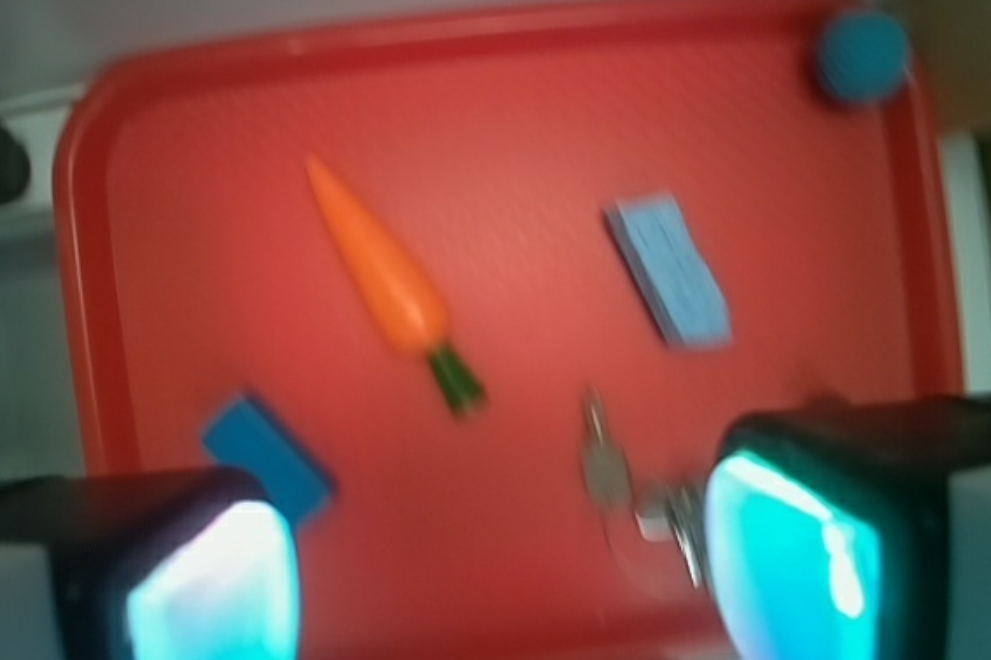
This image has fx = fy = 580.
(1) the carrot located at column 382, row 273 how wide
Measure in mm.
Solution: 28 mm
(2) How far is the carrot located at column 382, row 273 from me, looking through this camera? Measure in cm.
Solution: 24.5 cm
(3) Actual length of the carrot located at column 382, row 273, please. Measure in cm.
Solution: 12.9 cm
